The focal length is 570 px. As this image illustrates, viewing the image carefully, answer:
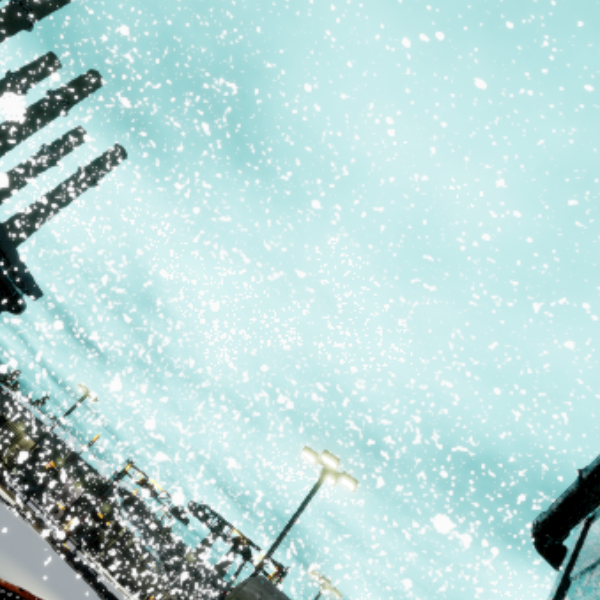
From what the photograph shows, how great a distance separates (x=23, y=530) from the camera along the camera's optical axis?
3426 cm

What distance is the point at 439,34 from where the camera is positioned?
815cm

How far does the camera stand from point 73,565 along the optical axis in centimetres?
4032

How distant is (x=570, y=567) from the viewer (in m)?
23.3

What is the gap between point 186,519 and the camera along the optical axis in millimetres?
51064

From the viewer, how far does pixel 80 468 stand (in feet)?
255

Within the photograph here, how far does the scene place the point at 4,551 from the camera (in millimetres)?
21435

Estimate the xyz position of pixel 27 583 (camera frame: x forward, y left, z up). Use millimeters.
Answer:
(19802, 9910, -10138)

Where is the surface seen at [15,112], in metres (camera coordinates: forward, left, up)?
(3.40, 1.83, 1.20)

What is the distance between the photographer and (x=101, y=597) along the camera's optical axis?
38749 mm

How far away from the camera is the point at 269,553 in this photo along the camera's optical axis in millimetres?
20836
